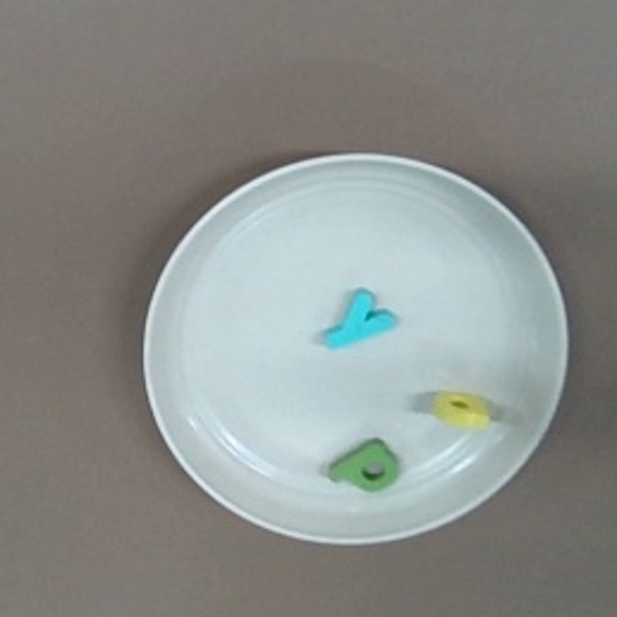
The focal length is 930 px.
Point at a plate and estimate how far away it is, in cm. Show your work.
Position in the image: (257, 402)
Opposite edges: (144, 349), (565, 349)
Size in the image = 565 - 144 = 421 px
Actual size: about 19.8 cm
Distance = focal length * actual size / size in the image = 930 * 19.8 / 421 = 43.7 cm
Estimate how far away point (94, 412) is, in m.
0.480
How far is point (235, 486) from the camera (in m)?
0.470
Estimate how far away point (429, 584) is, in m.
0.504
